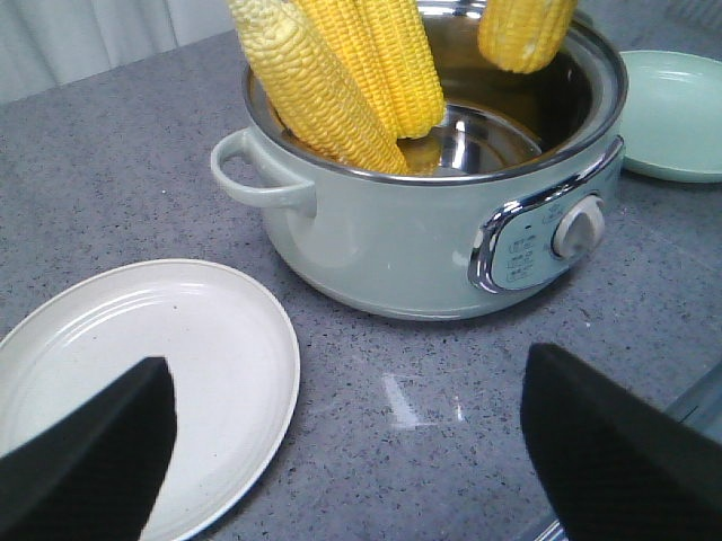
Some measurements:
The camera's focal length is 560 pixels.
Prompt: The spot at pixel (254, 496) vs the spot at pixel (683, 251): is the first one nearer the camera?
Response: Yep.

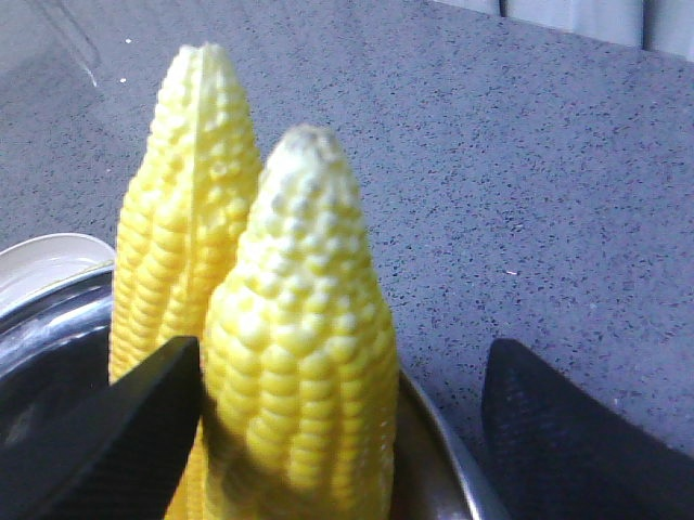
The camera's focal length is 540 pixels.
Prompt: The spot at pixel (181, 425) vs the spot at pixel (434, 325): is the first one nearer the camera?
Response: Yep.

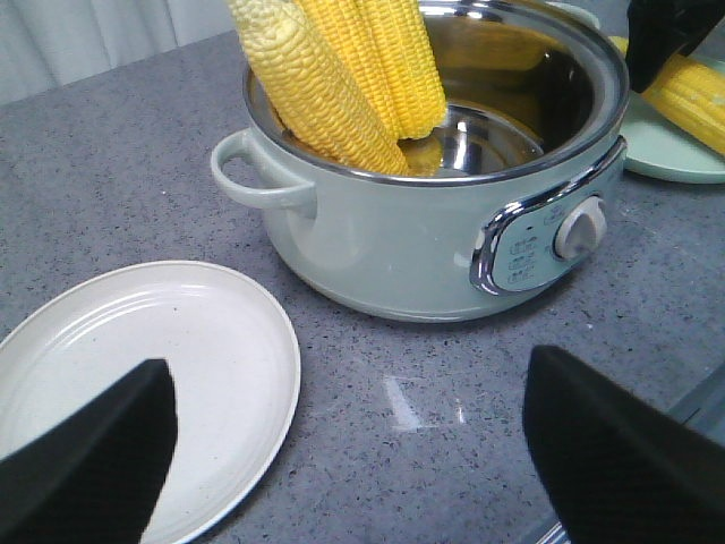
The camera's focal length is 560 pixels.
Prompt: The spot at pixel (290, 78) vs the spot at pixel (192, 409): is the first one nearer the camera?
Response: Yep.

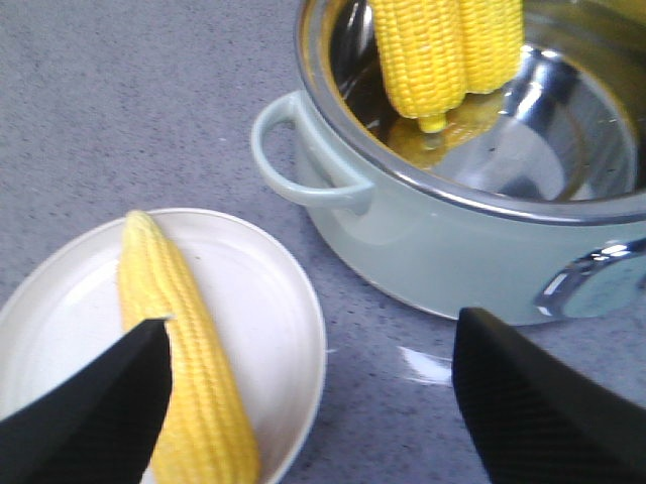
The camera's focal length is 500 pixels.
Prompt: The spot at pixel (559, 128) vs the spot at pixel (219, 54): is the first one nearer the camera?
Response: Yep.

